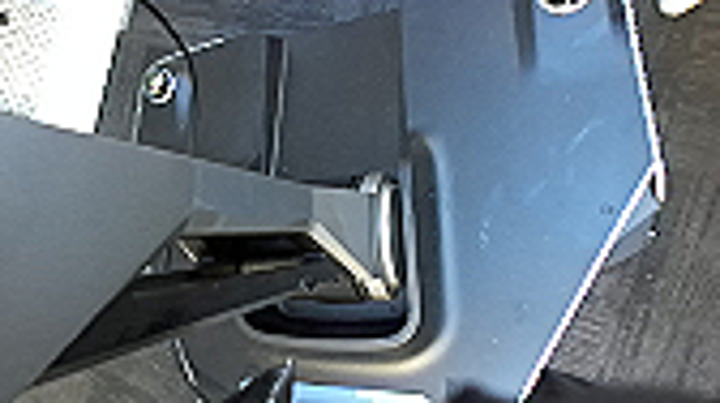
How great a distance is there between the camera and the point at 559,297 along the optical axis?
1.107 feet

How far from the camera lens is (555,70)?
37.8 cm

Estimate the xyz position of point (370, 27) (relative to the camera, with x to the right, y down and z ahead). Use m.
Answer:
(0.028, -0.234, 0.494)

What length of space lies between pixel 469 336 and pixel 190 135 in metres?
0.446

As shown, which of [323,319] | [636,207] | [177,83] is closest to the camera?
[636,207]

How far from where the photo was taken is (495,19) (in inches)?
16.10

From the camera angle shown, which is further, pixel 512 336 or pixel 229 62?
pixel 229 62

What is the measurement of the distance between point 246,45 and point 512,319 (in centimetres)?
48.4

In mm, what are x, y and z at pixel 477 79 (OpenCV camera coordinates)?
(139, -136, 405)

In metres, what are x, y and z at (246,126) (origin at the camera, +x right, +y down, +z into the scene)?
(-0.140, -0.107, 0.509)

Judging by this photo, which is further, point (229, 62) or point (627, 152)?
point (229, 62)

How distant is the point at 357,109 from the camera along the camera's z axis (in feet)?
1.578

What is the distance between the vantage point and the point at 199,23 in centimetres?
90.3

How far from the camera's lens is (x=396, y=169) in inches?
17.58

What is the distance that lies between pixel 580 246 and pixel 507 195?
0.257 ft

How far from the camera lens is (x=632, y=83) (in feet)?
1.153

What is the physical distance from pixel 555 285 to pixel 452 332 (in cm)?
10.5

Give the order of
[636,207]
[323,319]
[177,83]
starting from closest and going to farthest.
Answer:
[636,207] → [323,319] → [177,83]

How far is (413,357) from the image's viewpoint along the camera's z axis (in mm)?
379

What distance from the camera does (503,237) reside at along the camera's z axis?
0.364 meters

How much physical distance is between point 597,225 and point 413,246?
0.556 feet

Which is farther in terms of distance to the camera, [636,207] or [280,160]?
[280,160]

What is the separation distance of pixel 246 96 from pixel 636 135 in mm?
451
